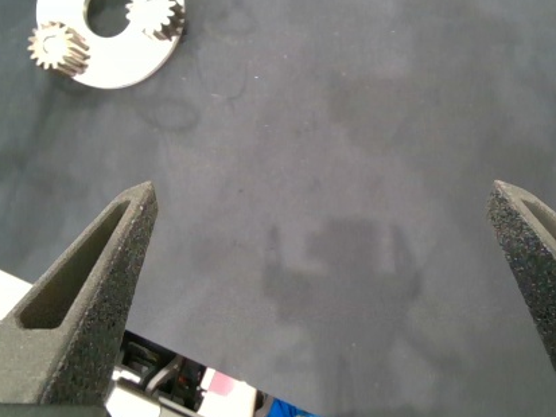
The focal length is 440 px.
Question: Taking 9 inches as the threshold, is point <461, 85> beyond it from the camera?
Answer: yes

Question: distance from camera to the disc at <123, 54>?
Answer: 15.4 inches

Question: Along the viewing direction, how far away is point <322, 35>?
Answer: 14.8 inches

Question: How far off is point <115, 112> from whoever took this picture?
Answer: 15.9 inches

Question: I'm checking: point <409, 100> further than 34 inches from the camera?
Answer: no

